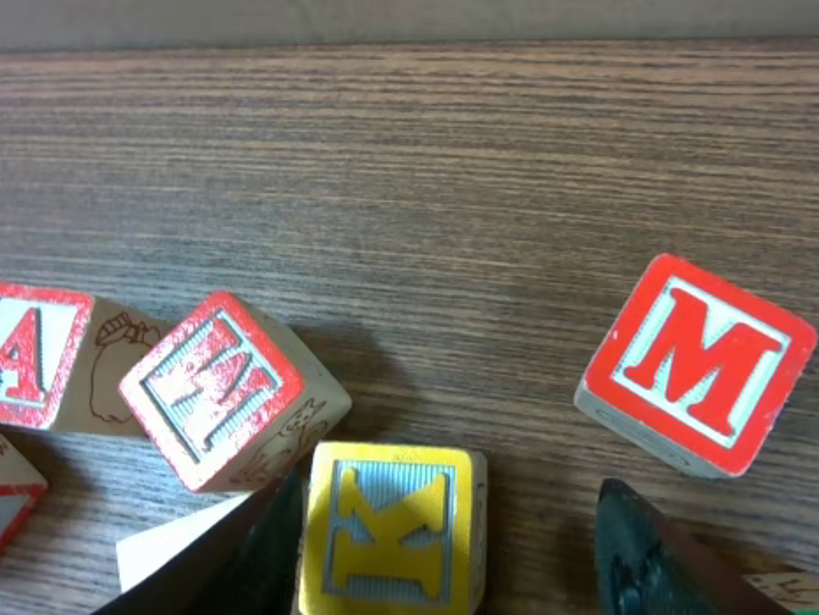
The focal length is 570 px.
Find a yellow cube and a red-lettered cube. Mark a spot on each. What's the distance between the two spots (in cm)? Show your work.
Yellow cube: pixel (392, 552), depth: about 9.9 cm
Red-lettered cube: pixel (702, 357), depth: about 10.2 cm
Difference in the image plane: about 6.5 cm
Depth difference = 10.2 - 9.9 = 0.3 cm
Straight-line distance = sqrt(difference in the image plane^2 + depth difference^2) = sqrt(6.5^2 + 0.3^2) = 6.5 cm
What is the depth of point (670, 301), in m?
0.11
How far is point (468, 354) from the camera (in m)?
0.14
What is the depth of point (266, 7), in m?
0.17
